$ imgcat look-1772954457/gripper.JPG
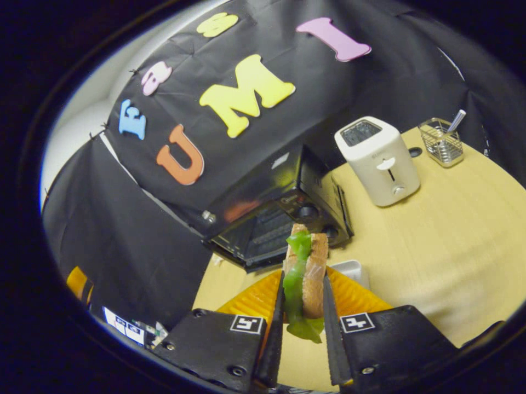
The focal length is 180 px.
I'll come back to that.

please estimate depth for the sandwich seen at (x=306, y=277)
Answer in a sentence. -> The depth of the sandwich seen at (x=306, y=277) is 11.1 centimeters.
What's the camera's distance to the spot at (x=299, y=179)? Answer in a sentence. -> Relative to the camera, the spot at (x=299, y=179) sits at a depth of 26.6 centimeters.
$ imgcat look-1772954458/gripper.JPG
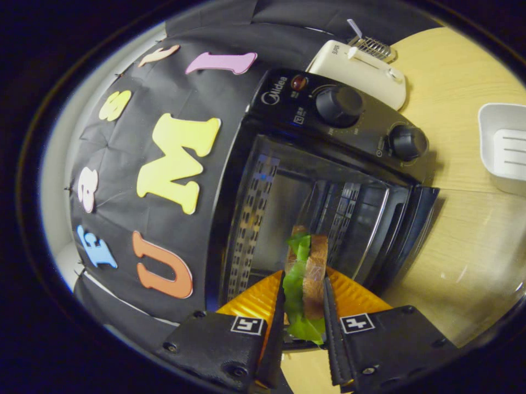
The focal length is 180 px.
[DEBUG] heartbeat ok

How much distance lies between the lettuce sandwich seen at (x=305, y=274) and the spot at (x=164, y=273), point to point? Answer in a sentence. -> The distance separating the lettuce sandwich seen at (x=305, y=274) and the spot at (x=164, y=273) is roughly 70.3 centimeters.
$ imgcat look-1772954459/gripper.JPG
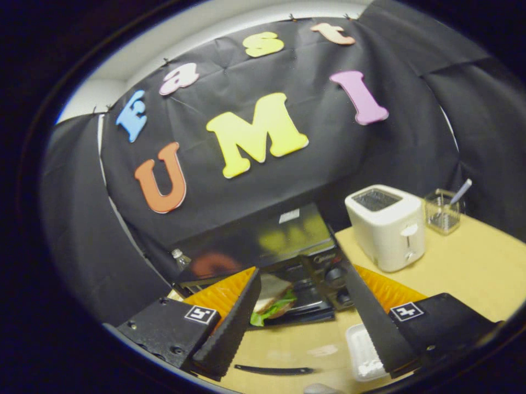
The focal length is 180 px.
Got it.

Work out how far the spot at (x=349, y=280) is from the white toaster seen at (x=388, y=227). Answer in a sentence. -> A straight line from the spot at (x=349, y=280) to the white toaster seen at (x=388, y=227) would be 19.6 centimeters long.
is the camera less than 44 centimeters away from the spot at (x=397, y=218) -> Yes.
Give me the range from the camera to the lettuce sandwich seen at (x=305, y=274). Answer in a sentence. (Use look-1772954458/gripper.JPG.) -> The scene depth at the lettuce sandwich seen at (x=305, y=274) is 11.2 centimeters.
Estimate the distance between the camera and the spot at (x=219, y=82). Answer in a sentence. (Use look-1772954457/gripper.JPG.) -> Judging by eye, the spot at (x=219, y=82) is 56.8 centimeters from the camera.
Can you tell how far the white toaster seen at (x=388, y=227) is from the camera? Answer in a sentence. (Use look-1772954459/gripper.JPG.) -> The z-distance from the camera to the white toaster seen at (x=388, y=227) is 24.5 centimeters.
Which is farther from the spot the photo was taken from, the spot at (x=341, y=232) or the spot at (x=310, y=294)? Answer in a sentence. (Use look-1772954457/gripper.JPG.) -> Of the spot at (x=341, y=232) and the spot at (x=310, y=294), the more distant from the viewpoint is the spot at (x=341, y=232).
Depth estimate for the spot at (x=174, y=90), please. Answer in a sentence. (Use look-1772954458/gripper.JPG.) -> Measured from the camera, the spot at (x=174, y=90) is 49.7 centimeters away.
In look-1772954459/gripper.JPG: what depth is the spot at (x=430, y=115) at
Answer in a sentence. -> The spot at (x=430, y=115) sits 42.8 centimeters from the camera.
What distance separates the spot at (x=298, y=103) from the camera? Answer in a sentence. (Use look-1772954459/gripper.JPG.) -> The photo places the spot at (x=298, y=103) at a depth of 57.0 centimeters.
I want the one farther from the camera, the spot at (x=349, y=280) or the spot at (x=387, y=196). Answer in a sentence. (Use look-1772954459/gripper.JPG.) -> Of the pair the spot at (x=349, y=280) and the spot at (x=387, y=196), the one farther out is the spot at (x=387, y=196).
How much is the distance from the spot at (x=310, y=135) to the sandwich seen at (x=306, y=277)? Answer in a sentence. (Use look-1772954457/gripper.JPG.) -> As the crow flies, the spot at (x=310, y=135) to the sandwich seen at (x=306, y=277) is 58.1 centimeters.
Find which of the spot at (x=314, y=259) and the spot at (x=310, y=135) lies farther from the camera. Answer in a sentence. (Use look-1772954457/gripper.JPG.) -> Measured from the camera, the farther of the spot at (x=314, y=259) and the spot at (x=310, y=135) is the spot at (x=310, y=135).
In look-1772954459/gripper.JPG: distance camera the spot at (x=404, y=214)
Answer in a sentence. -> The z-distance from the camera to the spot at (x=404, y=214) is 23.1 centimeters.
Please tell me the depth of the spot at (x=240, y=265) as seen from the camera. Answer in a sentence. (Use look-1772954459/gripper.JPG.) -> In camera coordinates, the spot at (x=240, y=265) has a depth of 25.3 centimeters.
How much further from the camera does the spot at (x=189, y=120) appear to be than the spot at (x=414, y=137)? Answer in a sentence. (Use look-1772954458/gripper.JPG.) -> Along the depth axis, the spot at (x=189, y=120) lies beyond the spot at (x=414, y=137) by 42.5 centimeters.
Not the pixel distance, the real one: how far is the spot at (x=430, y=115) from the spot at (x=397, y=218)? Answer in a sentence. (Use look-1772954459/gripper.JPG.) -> As the crow flies, the spot at (x=430, y=115) to the spot at (x=397, y=218) is 71.3 centimeters.
